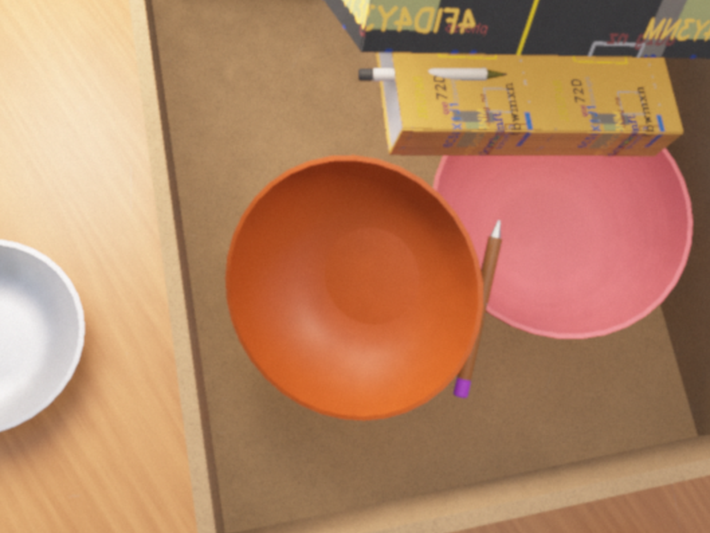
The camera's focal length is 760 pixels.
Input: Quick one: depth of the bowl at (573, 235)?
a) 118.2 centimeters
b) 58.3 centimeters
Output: b
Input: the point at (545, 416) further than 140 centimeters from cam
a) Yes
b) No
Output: b
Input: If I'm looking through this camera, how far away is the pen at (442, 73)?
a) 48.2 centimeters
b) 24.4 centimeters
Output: a
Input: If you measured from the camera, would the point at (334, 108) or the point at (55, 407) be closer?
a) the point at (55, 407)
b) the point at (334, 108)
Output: a
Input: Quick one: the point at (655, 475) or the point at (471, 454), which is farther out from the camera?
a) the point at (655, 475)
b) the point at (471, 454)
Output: b
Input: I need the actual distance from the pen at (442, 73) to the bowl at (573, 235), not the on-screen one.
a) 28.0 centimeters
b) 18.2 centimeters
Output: b
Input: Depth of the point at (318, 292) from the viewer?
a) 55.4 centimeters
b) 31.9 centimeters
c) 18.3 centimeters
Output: a
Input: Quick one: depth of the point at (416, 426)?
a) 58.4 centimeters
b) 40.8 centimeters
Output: a
